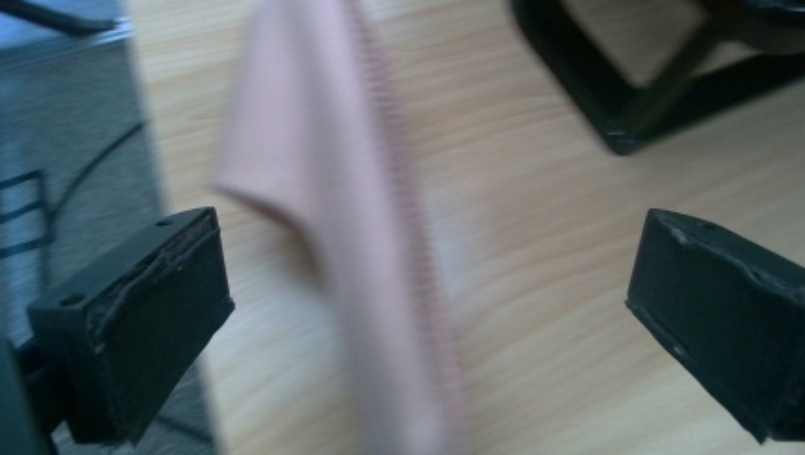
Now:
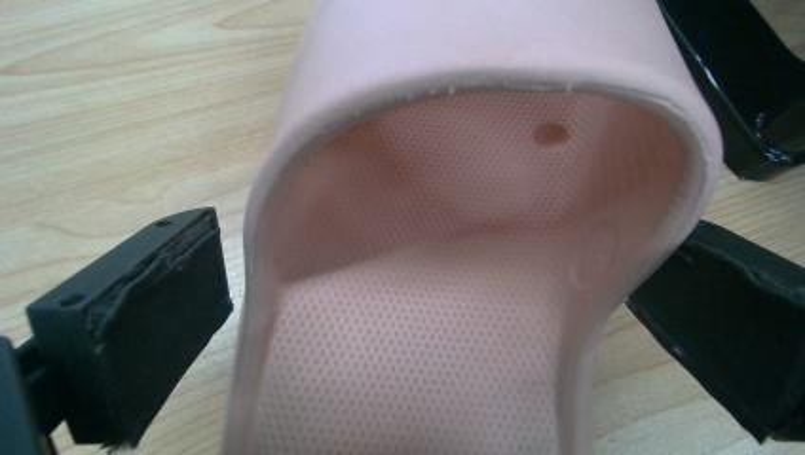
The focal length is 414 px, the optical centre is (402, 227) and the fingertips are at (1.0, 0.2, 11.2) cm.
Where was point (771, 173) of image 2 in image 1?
[632, 149]
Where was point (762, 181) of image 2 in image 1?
[630, 155]
